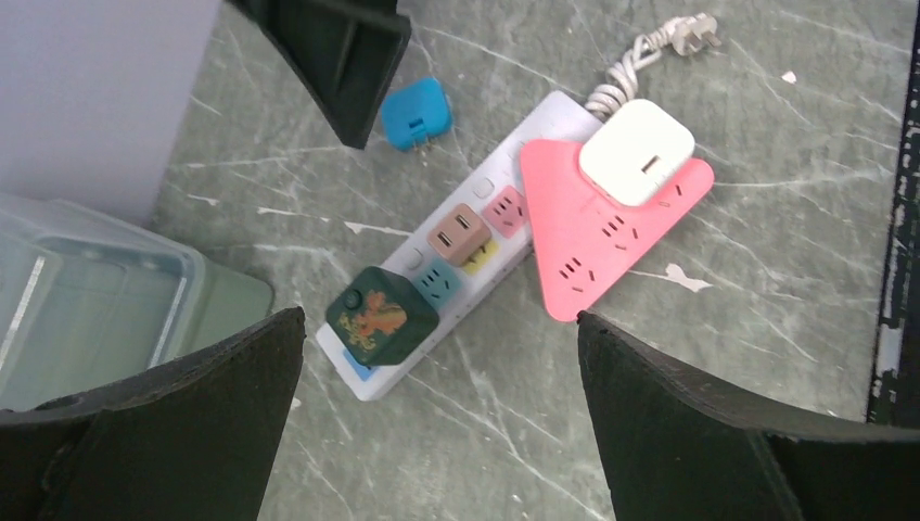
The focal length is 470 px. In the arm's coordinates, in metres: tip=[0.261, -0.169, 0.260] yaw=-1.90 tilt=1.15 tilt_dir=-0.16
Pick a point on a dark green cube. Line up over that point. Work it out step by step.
Dark green cube: pixel (381, 317)
Going straight down, the gripper lands at: (557, 353)
Offset right in the image ≈ -0.110 m
Offset up in the image ≈ 0.022 m
Image right, in the arm's axes = (cos(yaw), sin(yaw)) = (cos(-1.90), sin(-1.90)) = (-0.323, -0.946)
Image up, in the arm's axes = (-sin(yaw), cos(yaw)) = (0.946, -0.323)
Move = offset right · image right + offset up · image up = -0.110 · (-0.323, -0.946) + 0.022 · (0.946, -0.323) = (0.056, 0.097) m
Target = tip + move = (0.261, -0.169) + (0.056, 0.097) = (0.317, -0.072) m
Distance to move = √(0.056² + 0.097²) = 0.112 m
Lined up already (within 0.02 m)? 0.112 ≥ 0.02, so no
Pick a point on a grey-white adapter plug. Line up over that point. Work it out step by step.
Grey-white adapter plug: pixel (634, 154)
Going straight down, the gripper lands at: (557, 353)
Offset right in the image ≈ 0.067 m
Offset up in the image ≈ 0.126 m
Image right, in the arm's axes = (cos(yaw), sin(yaw)) = (cos(-1.90), sin(-1.90)) = (-0.323, -0.946)
Image up, in the arm's axes = (-sin(yaw), cos(yaw)) = (0.946, -0.323)
Move = offset right · image right + offset up · image up = 0.067 · (-0.323, -0.946) + 0.126 · (0.946, -0.323) = (0.098, -0.104) m
Target = tip + move = (0.261, -0.169) + (0.098, -0.104) = (0.359, -0.273) m
Distance to move = √(0.098² + (-0.104)²) = 0.143 m
Lined up already (within 0.02 m)? 0.143 ≥ 0.02, so no
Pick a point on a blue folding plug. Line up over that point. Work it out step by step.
Blue folding plug: pixel (417, 116)
Going straight down, the gripper lands at: (557, 353)
Offset right in the image ≈ -0.121 m
Offset up in the image ≈ 0.220 m
Image right, in the arm's axes = (cos(yaw), sin(yaw)) = (cos(-1.90), sin(-1.90)) = (-0.323, -0.946)
Image up, in the arm's axes = (-sin(yaw), cos(yaw)) = (0.946, -0.323)
Move = offset right · image right + offset up · image up = -0.121 · (-0.323, -0.946) + 0.220 · (0.946, -0.323) = (0.247, 0.043) m
Target = tip + move = (0.261, -0.169) + (0.247, 0.043) = (0.508, -0.126) m
Distance to move = √(0.247² + 0.043²) = 0.251 m
Lined up already (within 0.02 m)? 0.251 ≥ 0.02, so no
